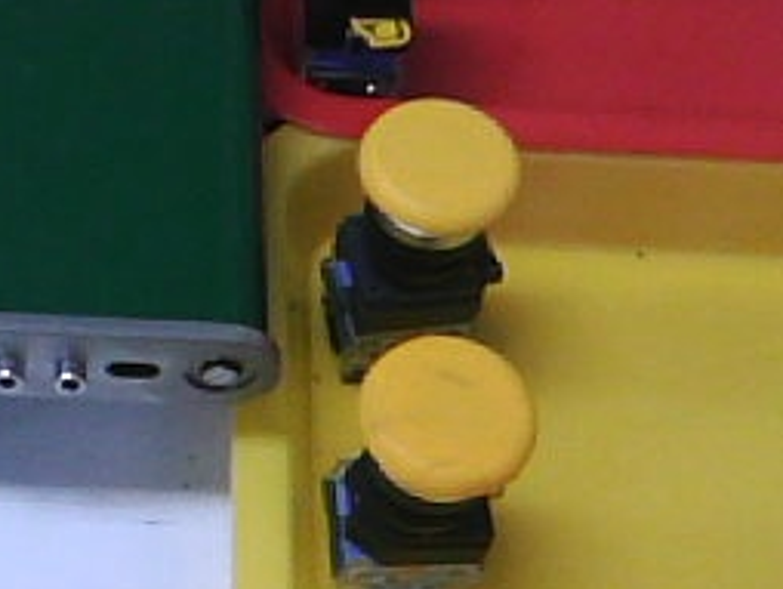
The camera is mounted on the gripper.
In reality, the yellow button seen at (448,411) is 4 centimeters wide.
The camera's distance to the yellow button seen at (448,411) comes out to 32 centimeters.
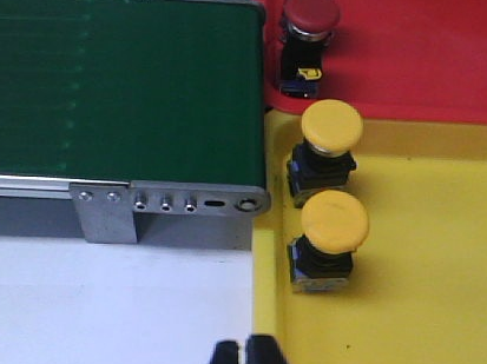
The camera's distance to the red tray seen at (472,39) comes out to 50 centimeters.
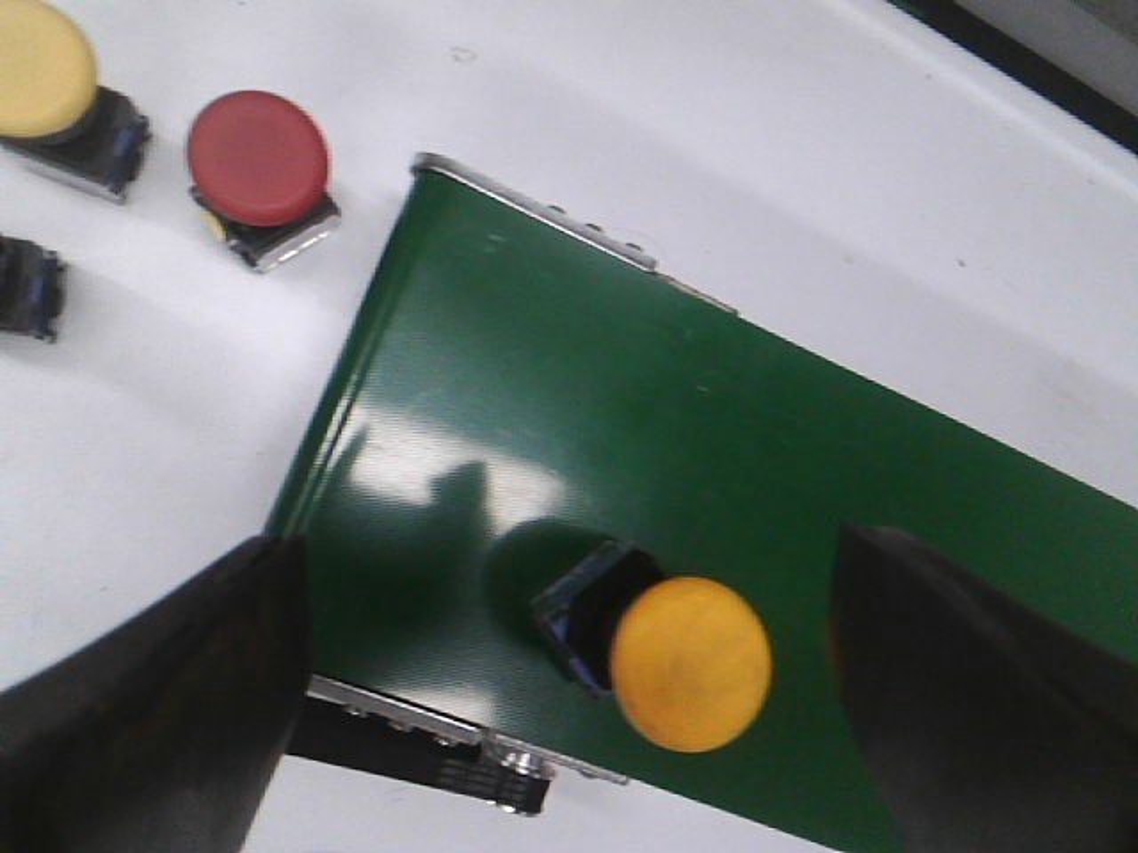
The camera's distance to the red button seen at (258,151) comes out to 25 centimeters.
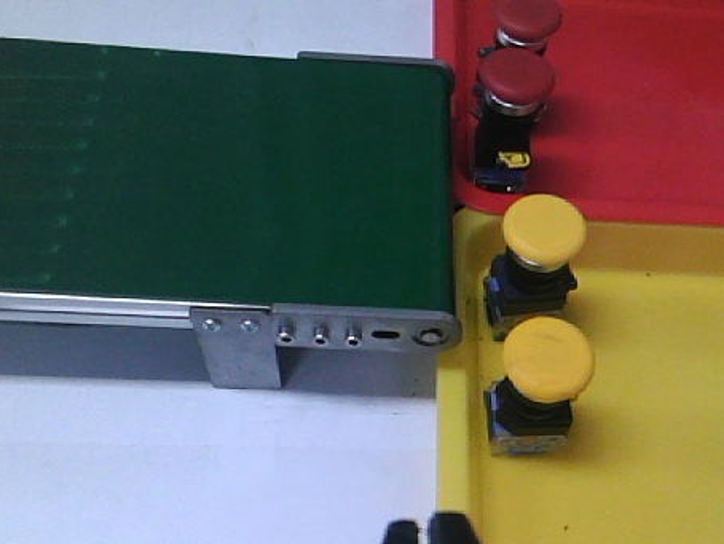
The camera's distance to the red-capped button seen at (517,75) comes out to 39 centimeters.
